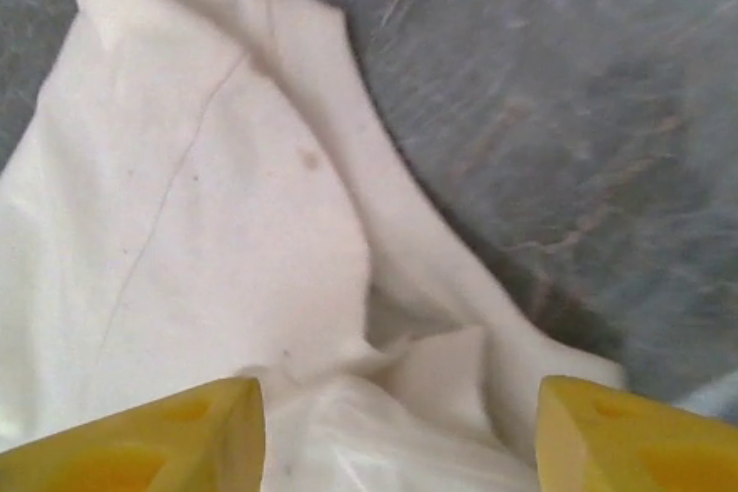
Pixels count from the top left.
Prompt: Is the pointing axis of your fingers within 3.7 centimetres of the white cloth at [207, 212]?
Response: no

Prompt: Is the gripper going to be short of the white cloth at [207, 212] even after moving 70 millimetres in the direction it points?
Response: yes

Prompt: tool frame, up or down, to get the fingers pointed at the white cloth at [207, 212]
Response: down

